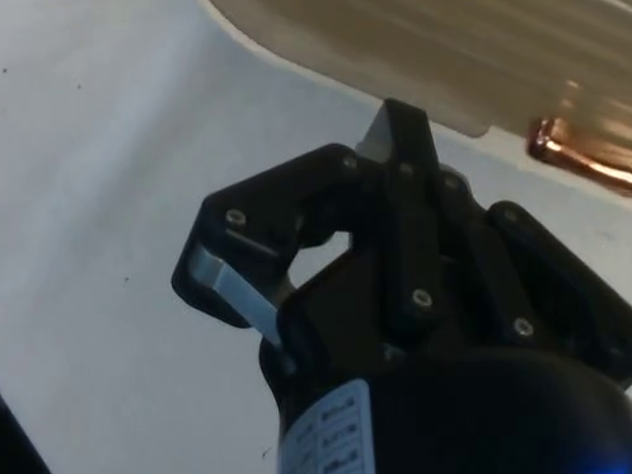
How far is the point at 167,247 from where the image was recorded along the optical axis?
0.580 metres

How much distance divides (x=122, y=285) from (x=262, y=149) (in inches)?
6.73

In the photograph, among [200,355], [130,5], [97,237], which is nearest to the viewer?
[130,5]

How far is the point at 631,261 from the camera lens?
1.794 feet

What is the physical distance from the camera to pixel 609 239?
53.9cm

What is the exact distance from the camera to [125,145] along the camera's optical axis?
536mm

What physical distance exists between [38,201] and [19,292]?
93 mm

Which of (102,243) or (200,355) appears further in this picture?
(200,355)

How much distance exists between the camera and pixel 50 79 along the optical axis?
515 mm

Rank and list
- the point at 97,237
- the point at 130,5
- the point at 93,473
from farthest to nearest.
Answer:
the point at 93,473
the point at 97,237
the point at 130,5

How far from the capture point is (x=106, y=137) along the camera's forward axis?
53.5 cm

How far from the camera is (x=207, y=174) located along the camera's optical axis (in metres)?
0.542

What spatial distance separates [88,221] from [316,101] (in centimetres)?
20.0

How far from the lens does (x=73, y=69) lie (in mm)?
510

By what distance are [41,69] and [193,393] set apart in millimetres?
298

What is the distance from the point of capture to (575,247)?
544mm

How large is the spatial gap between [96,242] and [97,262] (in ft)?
0.063

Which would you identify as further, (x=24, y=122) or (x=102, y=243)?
(x=102, y=243)

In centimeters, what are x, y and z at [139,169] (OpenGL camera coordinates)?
(-12.5, 4.8, -54.6)

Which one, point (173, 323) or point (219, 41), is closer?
point (219, 41)

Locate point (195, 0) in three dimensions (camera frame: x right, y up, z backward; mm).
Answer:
(-74, 145, -475)

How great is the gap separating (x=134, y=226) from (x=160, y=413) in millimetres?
196

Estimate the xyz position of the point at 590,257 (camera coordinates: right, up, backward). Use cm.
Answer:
(19.1, -1.4, -54.8)
